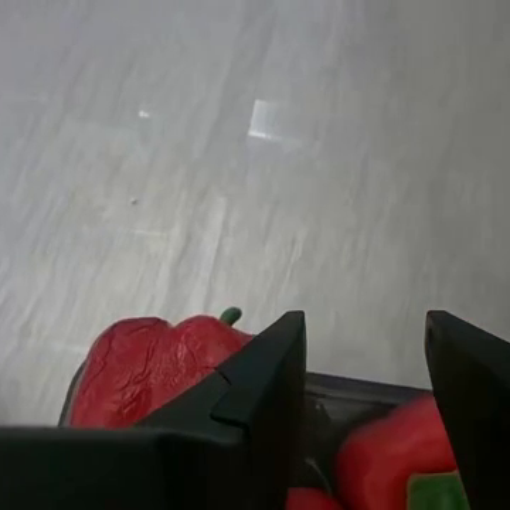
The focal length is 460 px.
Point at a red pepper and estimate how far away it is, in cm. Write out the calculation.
Pixel: (152, 359)
Opposite edges: (71, 408), (210, 318)
Size in pixels = sqrt((210 - 71)^2 + (408 - 318)^2) = 166 px
Physical size ≈ 5.3 cm
Depth = focal length * physical size / size in pixels = 460 * 5.3 / 166 = 14.7 cm
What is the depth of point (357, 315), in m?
0.273
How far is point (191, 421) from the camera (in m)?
0.059
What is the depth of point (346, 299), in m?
0.275
